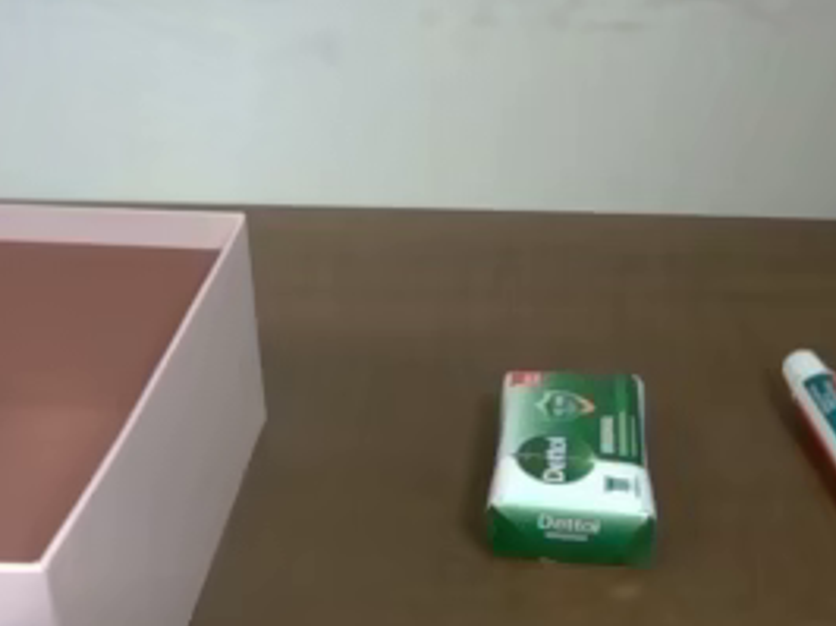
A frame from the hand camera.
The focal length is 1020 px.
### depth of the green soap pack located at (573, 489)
0.35 m.

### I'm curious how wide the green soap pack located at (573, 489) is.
Around 0.05 m across.

